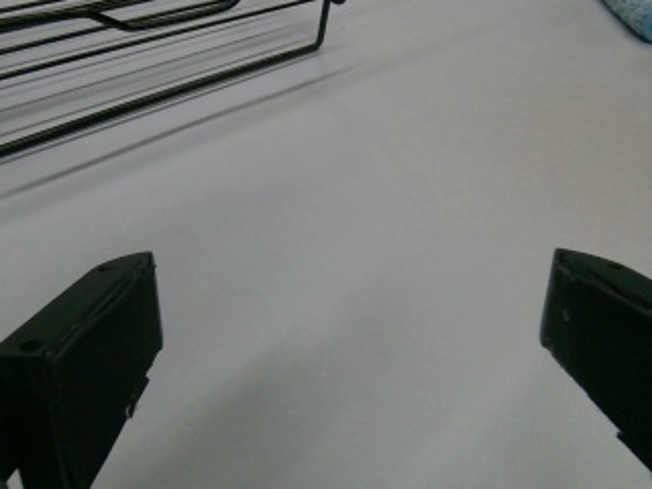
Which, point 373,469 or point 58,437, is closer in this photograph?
point 58,437

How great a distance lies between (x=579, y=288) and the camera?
0.083 metres

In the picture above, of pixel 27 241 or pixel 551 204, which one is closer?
pixel 27 241

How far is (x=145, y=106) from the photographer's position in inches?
8.60

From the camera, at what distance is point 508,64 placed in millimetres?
291

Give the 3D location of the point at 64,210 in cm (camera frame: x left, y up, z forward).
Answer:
(10.5, 1.3, 17.1)

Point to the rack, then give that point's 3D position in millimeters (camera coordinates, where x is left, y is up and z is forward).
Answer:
[76, 70], at (134, 94, 230)

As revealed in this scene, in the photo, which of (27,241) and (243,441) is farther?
(27,241)

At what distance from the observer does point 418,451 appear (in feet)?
0.436

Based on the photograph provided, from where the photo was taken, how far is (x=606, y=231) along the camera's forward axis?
0.665ft

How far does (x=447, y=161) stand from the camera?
0.220 metres

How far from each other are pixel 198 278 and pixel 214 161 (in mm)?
64

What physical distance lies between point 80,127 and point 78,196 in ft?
0.152

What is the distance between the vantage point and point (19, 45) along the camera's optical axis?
9.21 inches

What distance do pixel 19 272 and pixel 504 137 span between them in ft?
0.759

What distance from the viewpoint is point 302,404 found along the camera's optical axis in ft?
0.448

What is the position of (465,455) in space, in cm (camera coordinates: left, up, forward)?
(-4.2, -6.3, 13.4)

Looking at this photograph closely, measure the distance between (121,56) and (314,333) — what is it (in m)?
0.199
